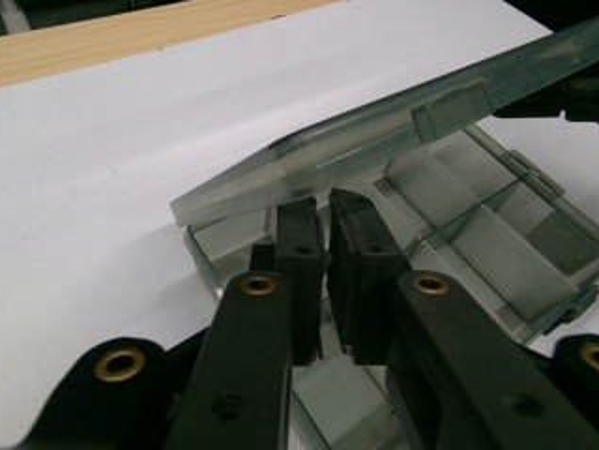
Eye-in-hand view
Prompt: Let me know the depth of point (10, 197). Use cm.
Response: 23.3 cm

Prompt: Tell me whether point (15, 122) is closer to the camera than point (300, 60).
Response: yes

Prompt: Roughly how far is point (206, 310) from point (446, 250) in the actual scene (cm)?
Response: 14.9 cm

